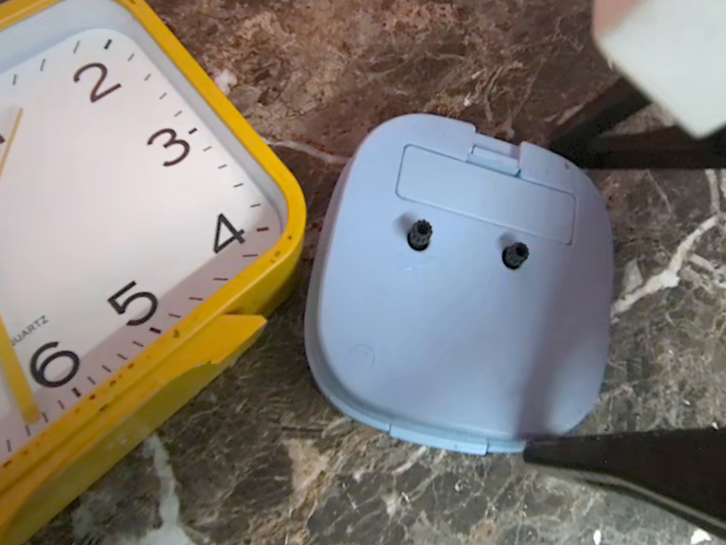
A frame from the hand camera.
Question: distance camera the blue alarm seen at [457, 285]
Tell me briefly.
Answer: I'd say 17.3 centimeters.

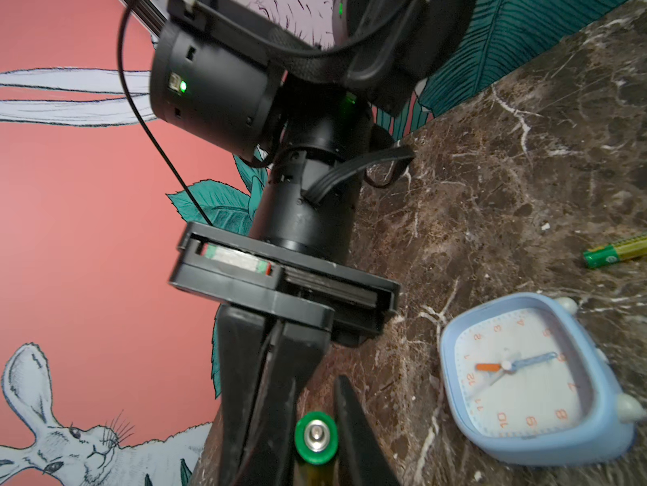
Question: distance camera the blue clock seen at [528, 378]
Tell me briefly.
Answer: I'd say 18.4 centimeters.

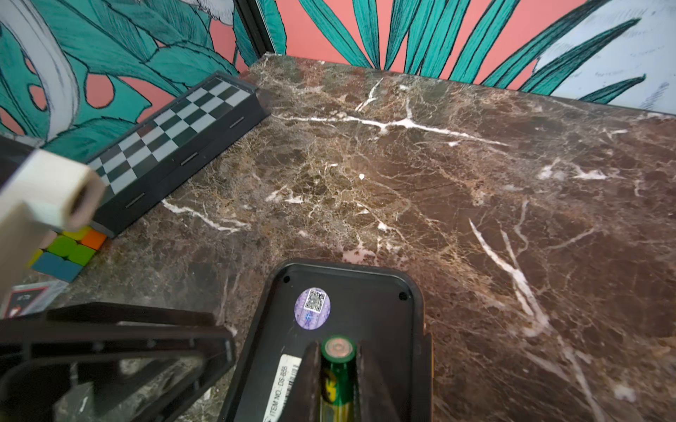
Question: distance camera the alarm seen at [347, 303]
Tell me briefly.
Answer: I'd say 14.2 centimeters.

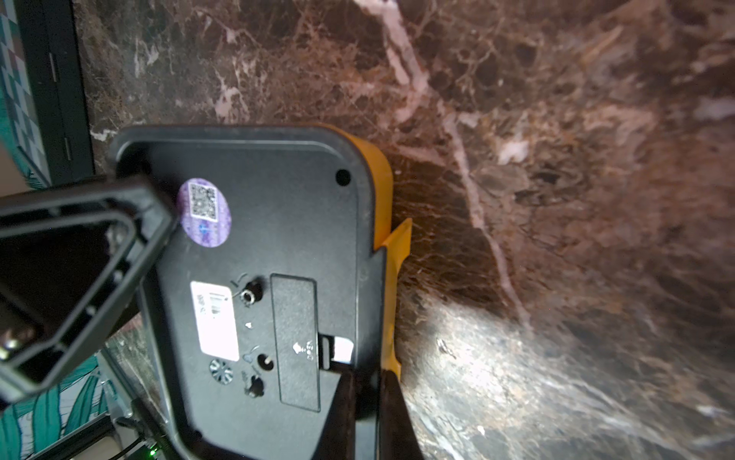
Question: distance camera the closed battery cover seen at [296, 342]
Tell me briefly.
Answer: I'd say 10.1 centimeters.

